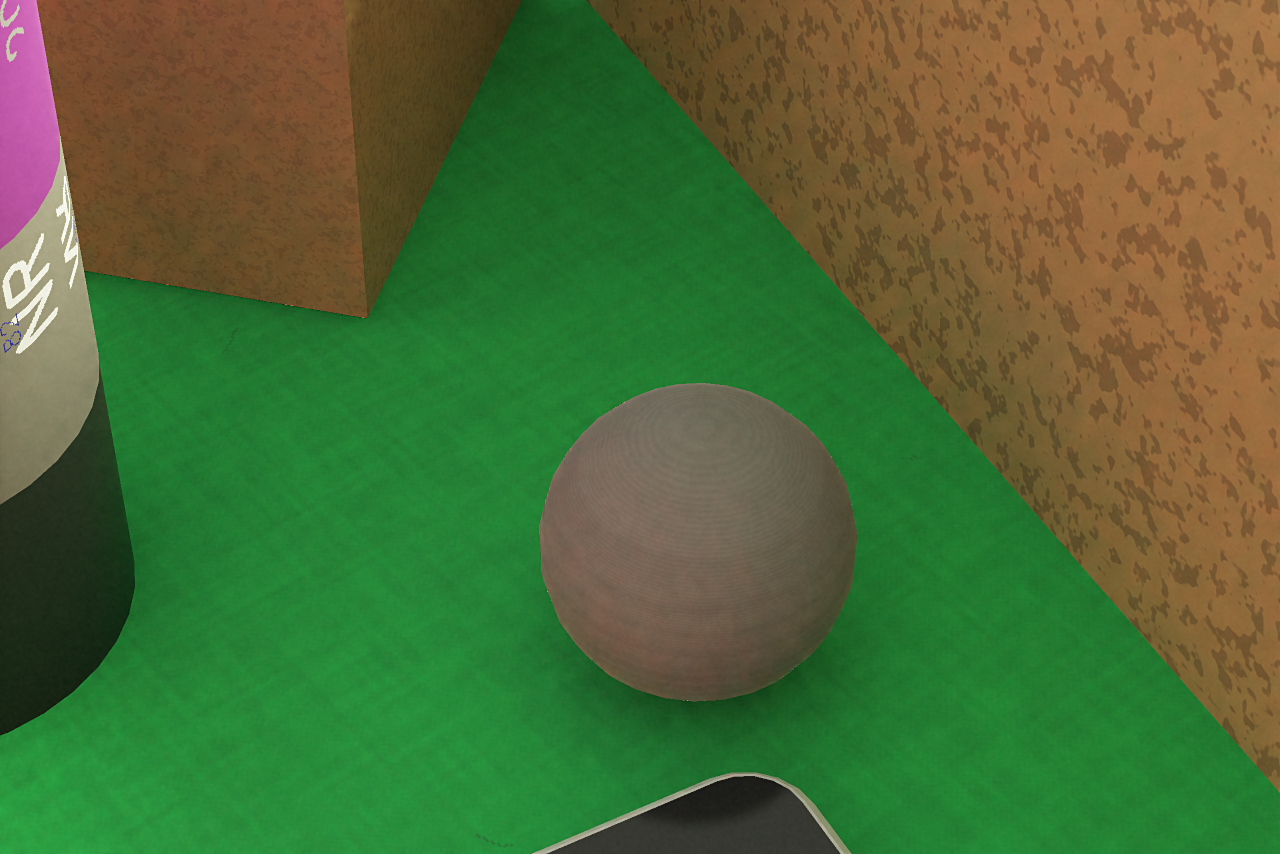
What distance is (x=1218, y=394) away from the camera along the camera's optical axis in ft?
1.043

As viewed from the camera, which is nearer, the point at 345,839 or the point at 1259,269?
the point at 1259,269

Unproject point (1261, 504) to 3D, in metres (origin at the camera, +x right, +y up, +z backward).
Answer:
(0.079, -0.010, -0.317)

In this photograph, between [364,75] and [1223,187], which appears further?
[364,75]

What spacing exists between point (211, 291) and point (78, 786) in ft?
0.332

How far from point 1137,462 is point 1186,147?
5.1cm

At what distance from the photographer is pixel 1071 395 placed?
35.1 centimetres

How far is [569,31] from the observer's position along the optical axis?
18.18 inches

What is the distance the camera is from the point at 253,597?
14.03 inches

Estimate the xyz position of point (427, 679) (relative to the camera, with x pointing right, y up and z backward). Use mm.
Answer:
(-30, -35, -346)

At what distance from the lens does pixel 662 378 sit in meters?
0.392

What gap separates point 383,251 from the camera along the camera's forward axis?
0.403 m

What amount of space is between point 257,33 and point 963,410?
0.396 feet

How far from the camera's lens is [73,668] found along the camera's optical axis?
34.1 centimetres

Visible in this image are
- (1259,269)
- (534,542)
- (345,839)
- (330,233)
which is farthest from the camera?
(330,233)

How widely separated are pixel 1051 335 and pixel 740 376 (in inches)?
2.34

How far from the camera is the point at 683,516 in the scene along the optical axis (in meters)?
0.315

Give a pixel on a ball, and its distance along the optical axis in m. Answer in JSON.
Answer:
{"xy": [698, 542], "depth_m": 0.314}
